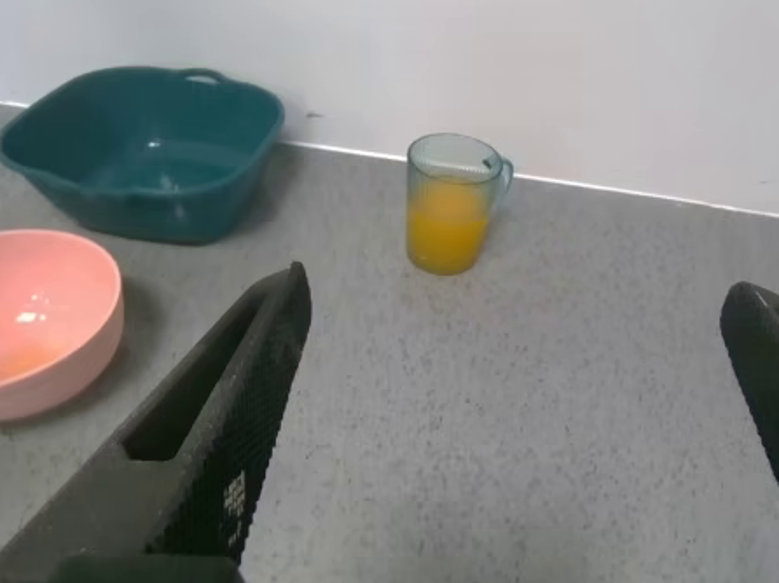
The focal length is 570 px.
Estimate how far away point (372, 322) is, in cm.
49.5
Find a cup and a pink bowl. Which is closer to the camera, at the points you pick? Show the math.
Cup: at (451, 205), depth ≈ 48.6 cm
Pink bowl: at (11, 322), depth ≈ 41.2 cm
Compare the depths: 41.2 < 48.6
Answer: pink bowl
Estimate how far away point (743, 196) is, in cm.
70.1
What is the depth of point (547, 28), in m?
0.576
